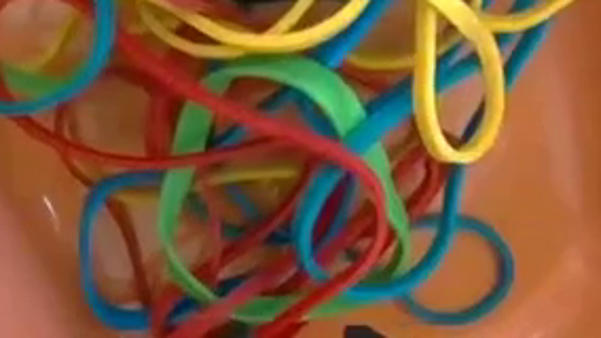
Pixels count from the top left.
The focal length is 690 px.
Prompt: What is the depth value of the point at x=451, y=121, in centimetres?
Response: 15.0 centimetres from the camera.

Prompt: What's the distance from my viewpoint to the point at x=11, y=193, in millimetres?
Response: The camera is 130 millimetres from the point at x=11, y=193.

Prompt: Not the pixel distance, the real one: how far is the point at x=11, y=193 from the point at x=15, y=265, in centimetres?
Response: It's about 1.4 centimetres.

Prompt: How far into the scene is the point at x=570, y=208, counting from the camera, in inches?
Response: The camera is 6.6 inches from the point at x=570, y=208.

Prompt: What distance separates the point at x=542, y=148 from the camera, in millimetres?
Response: 162 millimetres, roughly.

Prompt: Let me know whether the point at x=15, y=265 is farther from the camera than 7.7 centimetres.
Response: Yes.

